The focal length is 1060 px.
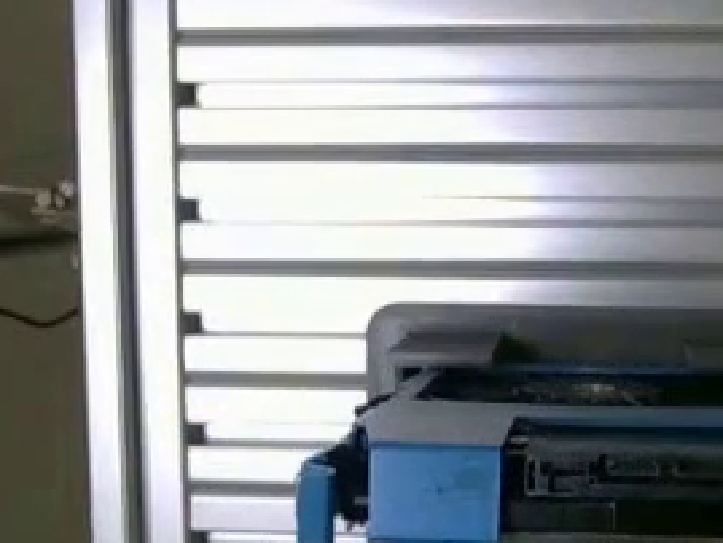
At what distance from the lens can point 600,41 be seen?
13.82 inches

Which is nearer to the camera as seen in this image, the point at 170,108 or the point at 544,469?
the point at 544,469

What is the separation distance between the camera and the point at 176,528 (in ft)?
1.31

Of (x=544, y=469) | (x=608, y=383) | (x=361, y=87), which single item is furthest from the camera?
(x=361, y=87)

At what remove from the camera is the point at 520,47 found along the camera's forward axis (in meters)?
0.36

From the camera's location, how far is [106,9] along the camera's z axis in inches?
15.30

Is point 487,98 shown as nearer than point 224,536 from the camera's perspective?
Yes

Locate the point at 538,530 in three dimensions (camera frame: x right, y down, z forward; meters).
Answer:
(0.036, 0.052, 0.208)

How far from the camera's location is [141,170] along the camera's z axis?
39.2cm

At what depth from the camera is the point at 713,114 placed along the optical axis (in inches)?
13.56

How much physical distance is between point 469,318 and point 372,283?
0.04 metres

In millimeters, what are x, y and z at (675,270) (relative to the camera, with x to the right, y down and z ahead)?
(108, -1, 351)

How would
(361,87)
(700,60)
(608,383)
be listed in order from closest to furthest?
(608,383) → (700,60) → (361,87)

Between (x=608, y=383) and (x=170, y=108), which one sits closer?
(x=608, y=383)

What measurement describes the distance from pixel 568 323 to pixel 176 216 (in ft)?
0.47

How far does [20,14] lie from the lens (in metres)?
1.34

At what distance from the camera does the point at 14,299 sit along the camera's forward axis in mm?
1365

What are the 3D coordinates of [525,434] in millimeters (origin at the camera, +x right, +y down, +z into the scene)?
(36, 36, 229)

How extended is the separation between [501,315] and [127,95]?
156 mm

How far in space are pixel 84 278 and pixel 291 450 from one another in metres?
0.10

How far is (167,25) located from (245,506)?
0.17 m

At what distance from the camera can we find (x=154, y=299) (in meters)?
0.40

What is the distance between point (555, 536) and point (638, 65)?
0.635 feet
